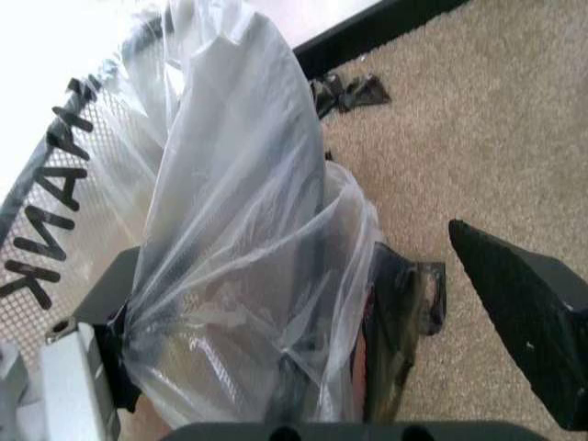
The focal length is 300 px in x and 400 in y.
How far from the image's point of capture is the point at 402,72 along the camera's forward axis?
40.6 cm

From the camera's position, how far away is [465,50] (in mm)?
375

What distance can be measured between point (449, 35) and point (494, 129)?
123mm

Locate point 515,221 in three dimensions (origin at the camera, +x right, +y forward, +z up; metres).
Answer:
(0.224, 0.293, 0.000)

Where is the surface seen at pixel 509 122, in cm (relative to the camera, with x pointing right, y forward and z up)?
(24.1, 32.6, 8.3)

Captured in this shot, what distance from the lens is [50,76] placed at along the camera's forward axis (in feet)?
1.502

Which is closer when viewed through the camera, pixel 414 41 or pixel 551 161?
pixel 551 161

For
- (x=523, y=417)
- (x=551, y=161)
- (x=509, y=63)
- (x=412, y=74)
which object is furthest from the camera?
(x=412, y=74)

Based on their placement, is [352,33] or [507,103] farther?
[352,33]

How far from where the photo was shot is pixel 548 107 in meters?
0.312

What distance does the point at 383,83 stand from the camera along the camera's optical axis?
415 mm

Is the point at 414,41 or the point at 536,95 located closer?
the point at 536,95

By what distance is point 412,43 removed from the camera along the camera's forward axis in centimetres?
41.1

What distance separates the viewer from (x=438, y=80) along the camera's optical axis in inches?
14.96

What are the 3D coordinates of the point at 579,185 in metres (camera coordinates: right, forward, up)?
(0.272, 0.278, 0.026)

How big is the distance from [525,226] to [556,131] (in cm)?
8.6

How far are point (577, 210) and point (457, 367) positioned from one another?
0.510 feet

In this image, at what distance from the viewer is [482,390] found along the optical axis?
26.1cm

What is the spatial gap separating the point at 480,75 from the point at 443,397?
11.10 inches

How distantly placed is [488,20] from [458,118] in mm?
111

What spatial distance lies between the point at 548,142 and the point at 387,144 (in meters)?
0.163

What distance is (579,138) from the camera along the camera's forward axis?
291 millimetres

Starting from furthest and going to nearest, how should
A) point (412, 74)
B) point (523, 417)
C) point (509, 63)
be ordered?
point (412, 74)
point (509, 63)
point (523, 417)
